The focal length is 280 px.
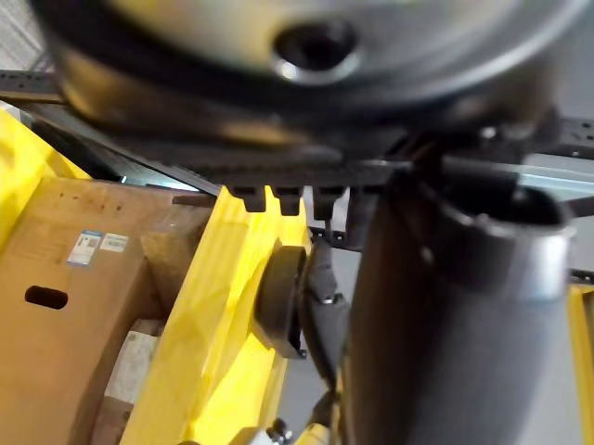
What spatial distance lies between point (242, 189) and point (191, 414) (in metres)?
0.22

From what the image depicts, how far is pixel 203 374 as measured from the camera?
0.24 meters

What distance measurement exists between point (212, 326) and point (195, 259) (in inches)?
2.76

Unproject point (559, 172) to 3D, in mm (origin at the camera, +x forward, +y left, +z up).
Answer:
(351, -320, 84)

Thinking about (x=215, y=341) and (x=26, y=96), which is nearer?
(x=215, y=341)

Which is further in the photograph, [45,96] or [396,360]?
[45,96]

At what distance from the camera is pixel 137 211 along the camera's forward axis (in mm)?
491

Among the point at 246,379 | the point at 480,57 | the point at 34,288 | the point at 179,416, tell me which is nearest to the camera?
the point at 480,57

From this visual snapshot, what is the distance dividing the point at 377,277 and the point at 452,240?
0.02 meters

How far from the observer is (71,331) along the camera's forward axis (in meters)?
0.44

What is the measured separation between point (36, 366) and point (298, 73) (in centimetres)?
62.8

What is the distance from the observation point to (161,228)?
417 mm

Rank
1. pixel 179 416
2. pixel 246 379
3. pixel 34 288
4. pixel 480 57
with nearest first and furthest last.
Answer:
pixel 480 57
pixel 179 416
pixel 246 379
pixel 34 288

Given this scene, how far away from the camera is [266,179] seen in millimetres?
76

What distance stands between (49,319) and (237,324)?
39.7 cm

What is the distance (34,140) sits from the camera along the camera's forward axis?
0.53 meters

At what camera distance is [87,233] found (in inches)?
19.41

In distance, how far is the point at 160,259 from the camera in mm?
428

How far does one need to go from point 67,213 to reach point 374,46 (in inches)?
25.84

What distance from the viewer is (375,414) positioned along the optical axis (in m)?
0.06

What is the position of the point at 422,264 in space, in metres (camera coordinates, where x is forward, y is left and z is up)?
(0.050, -0.020, -0.005)

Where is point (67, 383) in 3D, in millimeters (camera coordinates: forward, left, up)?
(422, 371, -222)

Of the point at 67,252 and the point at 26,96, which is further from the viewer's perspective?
the point at 67,252
